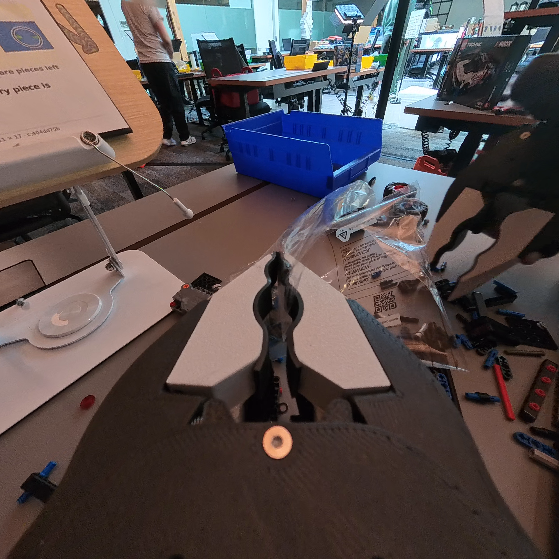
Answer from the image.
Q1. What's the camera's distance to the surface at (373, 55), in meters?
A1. roughly 2.848 meters

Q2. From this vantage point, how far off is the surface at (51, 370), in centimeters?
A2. roughly 23.2 centimeters

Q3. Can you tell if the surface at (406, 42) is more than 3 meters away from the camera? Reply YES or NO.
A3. YES

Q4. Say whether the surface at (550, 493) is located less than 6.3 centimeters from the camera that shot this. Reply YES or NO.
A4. NO

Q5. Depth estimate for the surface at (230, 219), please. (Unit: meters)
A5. roughly 0.430 meters

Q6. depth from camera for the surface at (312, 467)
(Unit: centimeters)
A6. roughly 4.5 centimeters

